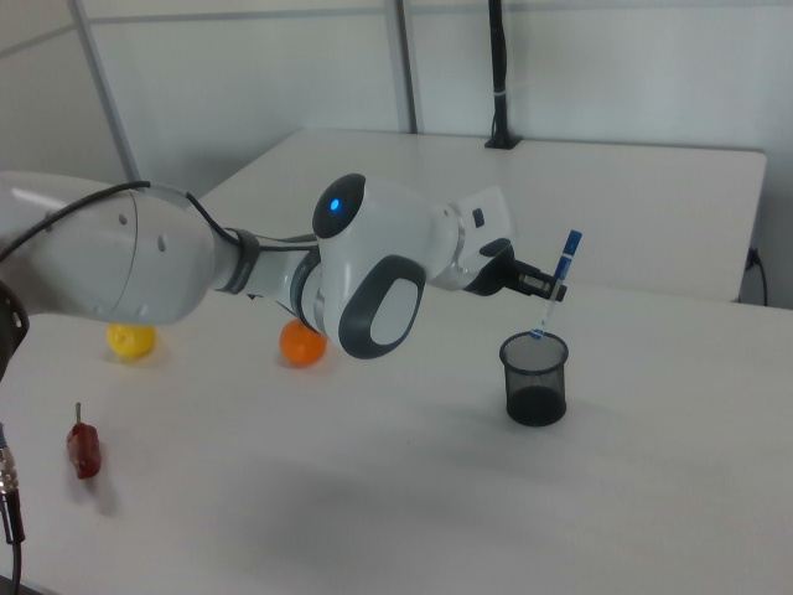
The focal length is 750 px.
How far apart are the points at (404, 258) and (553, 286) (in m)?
0.206
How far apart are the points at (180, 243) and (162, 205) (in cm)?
3.7
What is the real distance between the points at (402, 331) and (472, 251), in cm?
11.1
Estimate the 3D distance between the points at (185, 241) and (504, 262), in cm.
36.9
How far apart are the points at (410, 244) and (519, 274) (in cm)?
17.1
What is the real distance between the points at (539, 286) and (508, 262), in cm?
4.9
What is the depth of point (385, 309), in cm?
72.4
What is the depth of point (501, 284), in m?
0.837
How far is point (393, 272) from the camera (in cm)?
72.2
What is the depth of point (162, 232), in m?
0.583
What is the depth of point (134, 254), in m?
0.576
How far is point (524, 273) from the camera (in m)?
0.847
